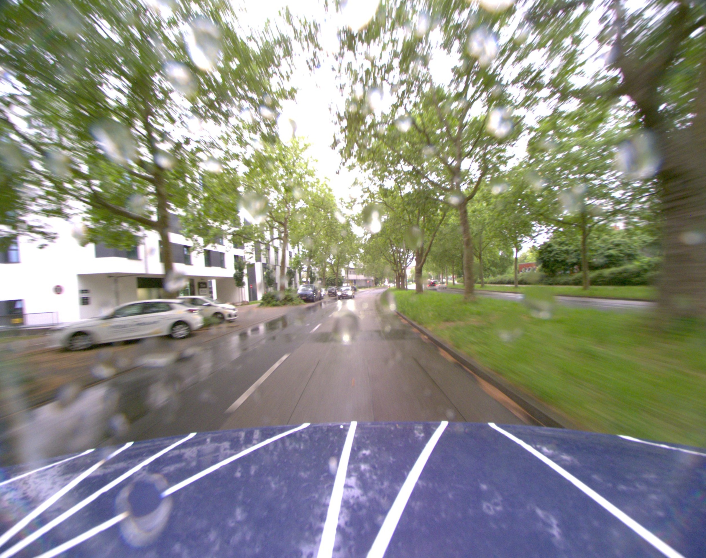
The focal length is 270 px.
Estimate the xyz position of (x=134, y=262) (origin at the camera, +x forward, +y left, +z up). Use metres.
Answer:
(22.90, 18.54, 1.37)

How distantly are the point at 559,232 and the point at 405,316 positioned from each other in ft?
73.3

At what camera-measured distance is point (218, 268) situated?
3429 centimetres

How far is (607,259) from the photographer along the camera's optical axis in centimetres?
2941

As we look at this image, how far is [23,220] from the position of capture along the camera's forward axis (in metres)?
12.8

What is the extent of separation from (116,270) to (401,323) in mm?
22967

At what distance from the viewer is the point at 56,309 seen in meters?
21.1

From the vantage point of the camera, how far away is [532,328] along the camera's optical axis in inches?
285

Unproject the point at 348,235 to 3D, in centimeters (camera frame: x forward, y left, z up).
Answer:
(3629, 63, 580)

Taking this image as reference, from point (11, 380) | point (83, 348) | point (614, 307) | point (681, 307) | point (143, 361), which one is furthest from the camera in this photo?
point (614, 307)

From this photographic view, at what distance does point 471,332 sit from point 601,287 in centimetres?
2967

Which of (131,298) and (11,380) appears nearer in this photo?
(11,380)

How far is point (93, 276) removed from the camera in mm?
22404

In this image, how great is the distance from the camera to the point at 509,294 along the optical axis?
101 feet

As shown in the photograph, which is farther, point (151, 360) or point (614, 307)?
point (614, 307)

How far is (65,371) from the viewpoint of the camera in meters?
6.50

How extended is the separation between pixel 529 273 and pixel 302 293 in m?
48.0

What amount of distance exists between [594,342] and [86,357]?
13317 mm

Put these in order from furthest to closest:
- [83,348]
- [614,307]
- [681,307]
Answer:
[614,307], [83,348], [681,307]

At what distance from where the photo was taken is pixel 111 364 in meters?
7.00

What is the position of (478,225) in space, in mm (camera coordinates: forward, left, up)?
(33907, -15826, 6694)

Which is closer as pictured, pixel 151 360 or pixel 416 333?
pixel 151 360

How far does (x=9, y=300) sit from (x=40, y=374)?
24.0 meters
